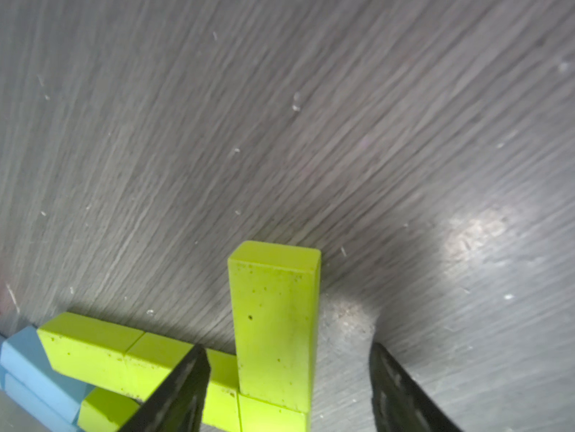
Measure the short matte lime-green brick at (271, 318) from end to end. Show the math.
Physical size ≈ 6.1 cm
Edges: (267, 401), (275, 244)
Size in pixels = √((275 − 267)² + (401 − 244)²) = 157 px
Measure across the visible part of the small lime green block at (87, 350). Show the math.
Physical size ≈ 3.3 cm
Edges: (80, 380), (95, 319)
Size in pixels = √((95 − 80)² + (380 − 319)²) = 63 px
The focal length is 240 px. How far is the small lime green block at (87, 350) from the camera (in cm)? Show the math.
Distance from the camera = focal length × physical size ÷ size in pixels = 240 × 3.3 ÷ 63 = 12.6 cm
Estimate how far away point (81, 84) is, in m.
0.091
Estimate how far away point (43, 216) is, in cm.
12.3
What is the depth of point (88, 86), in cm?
9.1
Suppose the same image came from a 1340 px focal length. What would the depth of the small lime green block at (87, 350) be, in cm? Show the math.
Distance from the camera = focal length × physical size ÷ size in pixels = 1340 × 3.3 ÷ 63 = 70.2 cm
